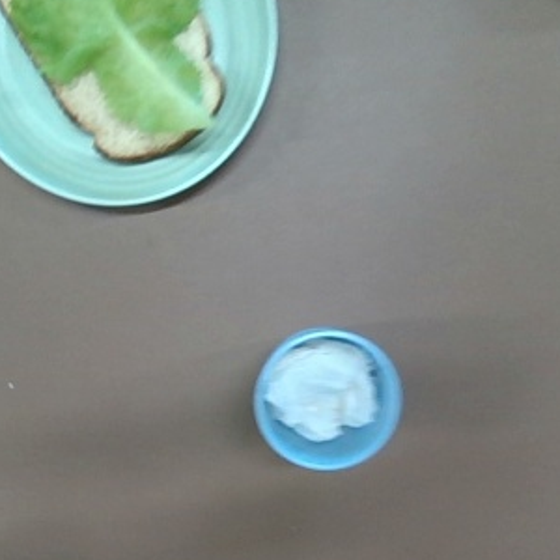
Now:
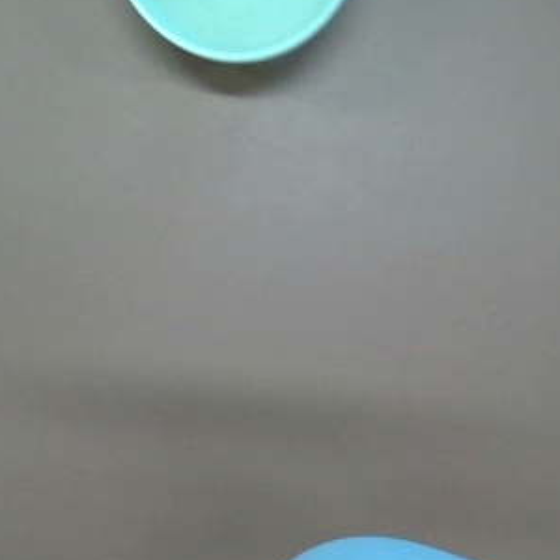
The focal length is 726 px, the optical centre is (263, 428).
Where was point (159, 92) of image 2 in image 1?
out of view
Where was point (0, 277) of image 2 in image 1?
[466, 256]
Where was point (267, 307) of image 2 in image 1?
out of view
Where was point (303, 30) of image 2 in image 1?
out of view
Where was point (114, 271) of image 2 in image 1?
out of view
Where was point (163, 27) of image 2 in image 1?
out of view
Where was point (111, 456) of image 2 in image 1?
out of view
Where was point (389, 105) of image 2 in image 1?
out of view
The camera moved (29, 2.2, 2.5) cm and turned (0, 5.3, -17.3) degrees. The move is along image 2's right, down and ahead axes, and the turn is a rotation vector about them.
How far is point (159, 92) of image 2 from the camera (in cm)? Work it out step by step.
In image 1: out of view, so can't triangulate
Depth ≈ 44.3 cm
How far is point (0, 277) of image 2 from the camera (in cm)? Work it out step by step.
In image 1: (466, 256)
Lens distortion: small
Without the rotation = (466, 256) rotated by (0, -5.3, 17.3) degrees = (437, 317)
Shift in x = 437 - 0 = 437 px
Pixels from centre = 437 - 263 = 174 px
Depth = (focal length × move right - pixels from centre × move ahead) / shift = (726 × 29 - 174 × 2.5) / 437 = (21054 - 435) / 437 = 20619 / 437 = 47.2 cm
